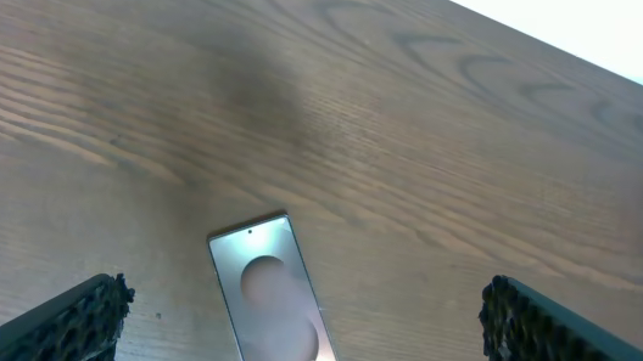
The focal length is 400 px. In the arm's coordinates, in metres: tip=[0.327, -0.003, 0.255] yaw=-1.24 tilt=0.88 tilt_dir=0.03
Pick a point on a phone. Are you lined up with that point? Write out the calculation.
Phone: pixel (285, 348)
Spot straight below the gripper: (196, 307)
Gap right in the image ≈ 0.077 m
Gap up in the image ≈ -0.032 m
Image right, in the arm's axes = (cos(yaw), sin(yaw)) = (cos(-1.24), sin(-1.24)) = (0.325, -0.946)
Image up, in the arm's axes = (-sin(yaw), cos(yaw)) = (0.946, 0.325)
Move = gap right × image right + gap up × image up = 0.077 × (0.325, -0.946) + (-0.032) × (0.946, 0.325) = (-0.005, -0.083) m
New position = tip + move = (0.327, -0.003) + (-0.005, -0.083) = (0.322, -0.086) m
Length of the move = √((-0.005)² + (-0.083)²) = 0.083 m
Lined up (within 0.02 m)? 0.083 ≥ 0.02, so no
